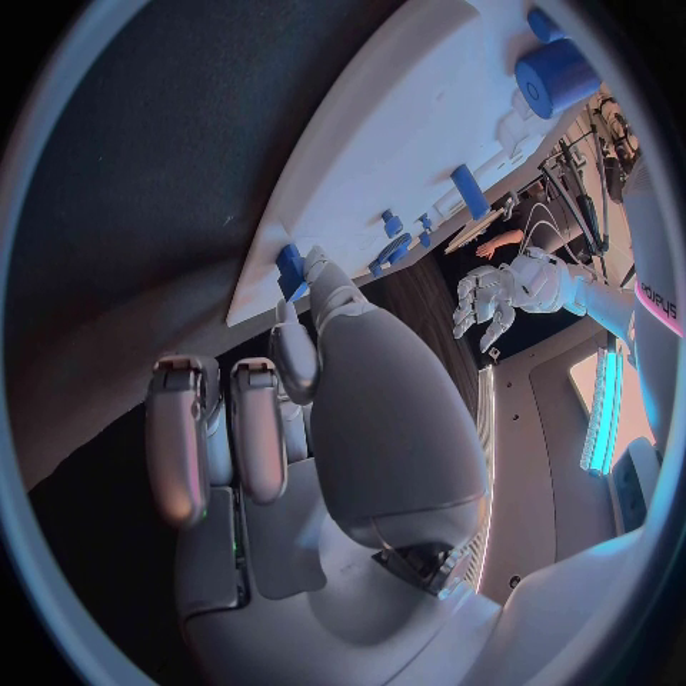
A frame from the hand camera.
Between pixel (236, 203) and pixel (395, 245), the one that lies farther from the camera is pixel (395, 245).
Pixel (372, 269) and pixel (229, 213) differ in depth, and the closer of them is pixel (229, 213).
Of pixel (215, 260) and pixel (287, 177), nearest the camera position is pixel (287, 177).
Measured in 3D, the distance from pixel (395, 245) to pixel (215, 260) is 24 centimetres.
From the lens, pixel (388, 255) is about 27 centimetres away.
